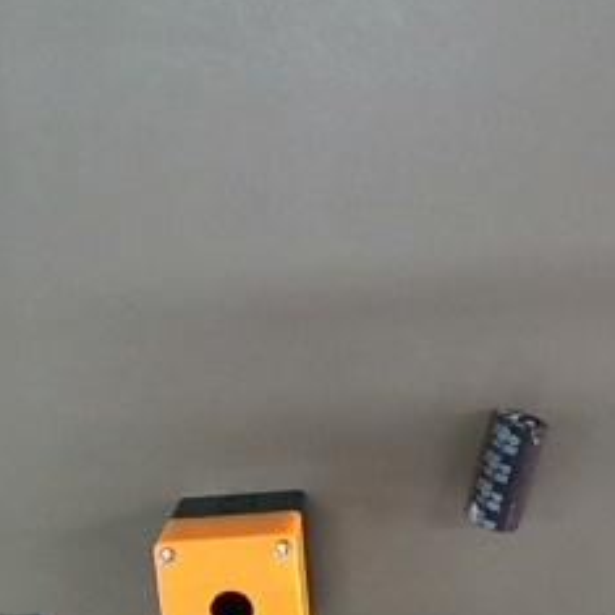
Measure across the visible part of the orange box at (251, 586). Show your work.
Real size ≈ 7.4 cm
Endpoints: (157, 593), (304, 583)
Size in the image = √((304 - 157)² + (593 - 583)²) = 147 px
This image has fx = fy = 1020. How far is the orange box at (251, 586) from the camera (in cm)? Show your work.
Distance = focal length · real size / size in the image = 1020 · 7.4 / 147 = 51.3 cm
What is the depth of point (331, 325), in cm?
55.4
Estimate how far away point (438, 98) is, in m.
0.54
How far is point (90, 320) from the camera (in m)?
0.55
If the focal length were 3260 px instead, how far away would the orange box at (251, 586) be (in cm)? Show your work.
Distance = focal length · real size / size in the image = 3260 · 7.4 / 147 = 164.1 cm
